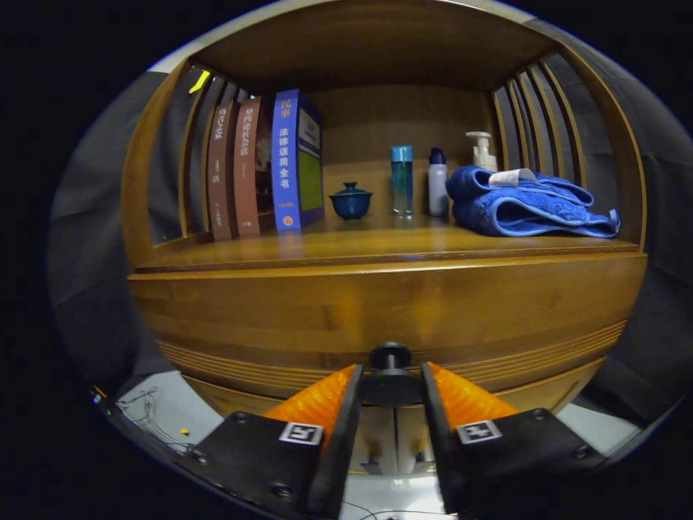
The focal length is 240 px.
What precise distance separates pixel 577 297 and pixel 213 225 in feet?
1.423

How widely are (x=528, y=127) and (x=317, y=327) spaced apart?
465 mm

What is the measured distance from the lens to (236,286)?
14.7 centimetres

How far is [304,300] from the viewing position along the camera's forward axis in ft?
0.455

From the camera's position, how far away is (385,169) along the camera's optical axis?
43.3 cm

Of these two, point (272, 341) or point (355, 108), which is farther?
point (355, 108)

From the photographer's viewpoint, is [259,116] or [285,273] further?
[259,116]

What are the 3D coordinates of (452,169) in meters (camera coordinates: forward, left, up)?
(0.412, -0.206, 0.215)

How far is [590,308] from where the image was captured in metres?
0.110

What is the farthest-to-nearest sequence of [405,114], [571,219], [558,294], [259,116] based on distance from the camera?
[405,114] → [259,116] → [571,219] → [558,294]

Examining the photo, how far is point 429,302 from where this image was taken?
12.8cm

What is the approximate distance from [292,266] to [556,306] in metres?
0.188

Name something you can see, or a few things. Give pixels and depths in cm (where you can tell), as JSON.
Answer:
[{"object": "drawer knob", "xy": [390, 356]}, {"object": "folded towel", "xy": [526, 204], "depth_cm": 15.2}, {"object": "pump bottle", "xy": [481, 150], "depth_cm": 31.8}, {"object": "tall bottle", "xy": [401, 179], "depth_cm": 35.4}, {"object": "smaller bottle", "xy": [437, 182], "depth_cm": 34.8}, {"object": "countertop", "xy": [356, 245]}]

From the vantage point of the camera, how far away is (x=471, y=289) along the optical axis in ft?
0.406

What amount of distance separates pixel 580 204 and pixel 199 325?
0.376 metres

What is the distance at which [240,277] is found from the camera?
145 millimetres

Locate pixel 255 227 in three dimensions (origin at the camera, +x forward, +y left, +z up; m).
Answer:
(0.335, 0.138, 0.055)

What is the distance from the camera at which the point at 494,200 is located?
6.34 inches
